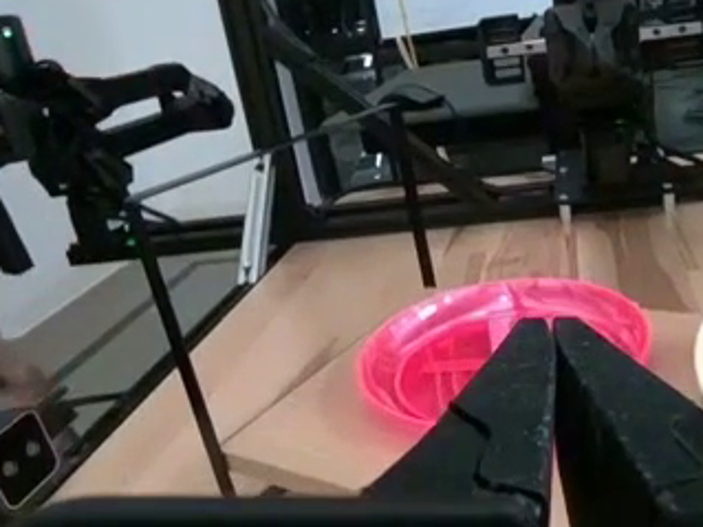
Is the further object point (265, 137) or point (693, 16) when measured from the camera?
point (265, 137)

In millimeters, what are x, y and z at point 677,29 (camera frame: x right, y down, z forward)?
(262, -189, 531)

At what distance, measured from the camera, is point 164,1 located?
3134 mm

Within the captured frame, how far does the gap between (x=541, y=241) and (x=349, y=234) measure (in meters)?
0.233

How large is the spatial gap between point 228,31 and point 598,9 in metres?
0.404

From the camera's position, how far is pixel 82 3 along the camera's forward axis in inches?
114.95

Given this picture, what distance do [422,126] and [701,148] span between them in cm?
46.2

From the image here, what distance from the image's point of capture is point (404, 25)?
3040 millimetres

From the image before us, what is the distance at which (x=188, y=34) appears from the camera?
321.9cm

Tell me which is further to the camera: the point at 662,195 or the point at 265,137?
the point at 265,137

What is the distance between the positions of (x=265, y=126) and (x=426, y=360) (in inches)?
17.95

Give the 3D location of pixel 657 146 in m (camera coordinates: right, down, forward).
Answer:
(0.328, -0.125, 0.717)

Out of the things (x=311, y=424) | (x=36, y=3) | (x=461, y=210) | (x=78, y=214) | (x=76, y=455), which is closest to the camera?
(x=311, y=424)

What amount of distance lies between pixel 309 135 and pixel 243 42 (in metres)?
0.117

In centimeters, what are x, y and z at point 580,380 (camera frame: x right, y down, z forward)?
(2.6, 1.4, 8.0)

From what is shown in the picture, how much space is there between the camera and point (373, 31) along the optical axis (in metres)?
3.213

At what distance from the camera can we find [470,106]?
42.73 inches

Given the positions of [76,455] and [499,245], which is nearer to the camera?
[76,455]

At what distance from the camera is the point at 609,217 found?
0.703 m

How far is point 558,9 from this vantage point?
1.762 ft

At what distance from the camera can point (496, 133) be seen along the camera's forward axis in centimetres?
107.8

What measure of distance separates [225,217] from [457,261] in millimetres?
321

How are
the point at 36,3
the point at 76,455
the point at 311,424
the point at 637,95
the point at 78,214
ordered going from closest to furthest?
the point at 311,424 < the point at 76,455 < the point at 637,95 < the point at 78,214 < the point at 36,3
